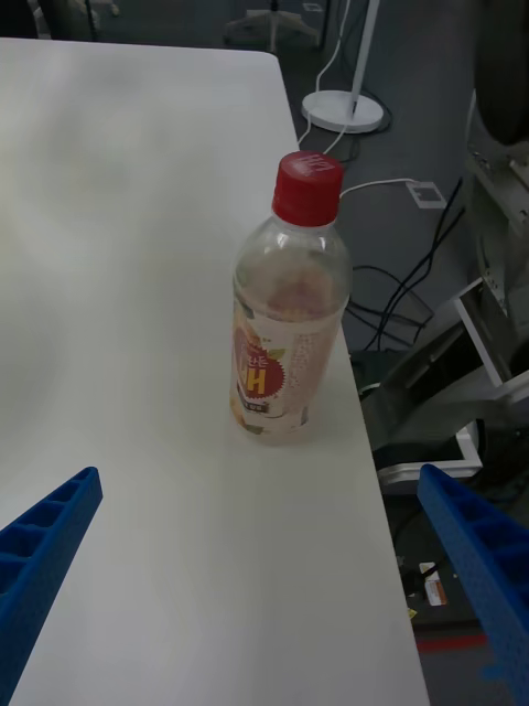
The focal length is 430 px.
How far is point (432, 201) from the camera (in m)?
1.963
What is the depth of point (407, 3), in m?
3.950
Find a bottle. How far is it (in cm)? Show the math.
Pixel: (289, 320)
Endpoints: (234, 293), (349, 296)
Size in the image = sqrt((349 - 234)**2 + (296 - 293)**2) = 115 px
Real size ~ 6.4 cm
Depth = focal length * real size / size in the image = 430 * 6.4 / 115 = 23.9 cm
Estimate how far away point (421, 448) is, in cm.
74.9
